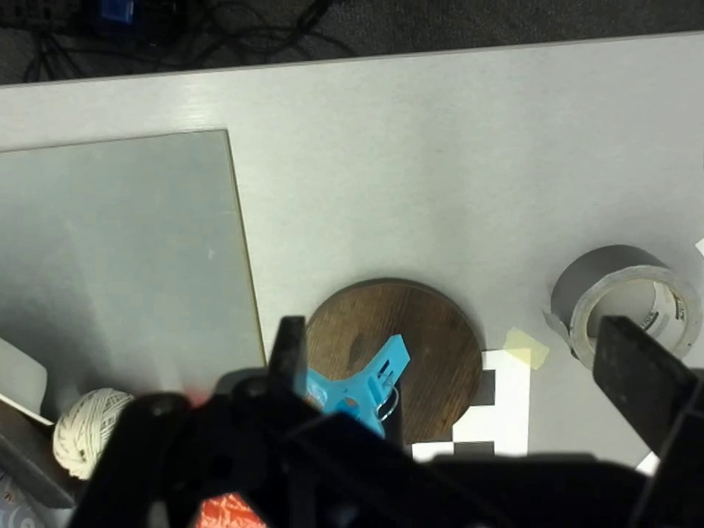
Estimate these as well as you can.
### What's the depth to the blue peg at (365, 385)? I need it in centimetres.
It's 33.5 centimetres away.

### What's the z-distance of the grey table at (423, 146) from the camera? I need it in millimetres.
Its depth is about 431 millimetres.

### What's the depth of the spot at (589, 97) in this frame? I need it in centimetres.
The spot at (589, 97) sits about 41.3 centimetres away.

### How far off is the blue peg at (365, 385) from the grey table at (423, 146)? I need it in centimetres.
Approximately 20.1 centimetres.

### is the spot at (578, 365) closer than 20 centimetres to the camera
no

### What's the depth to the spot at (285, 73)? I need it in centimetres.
Maybe 41.6 centimetres.

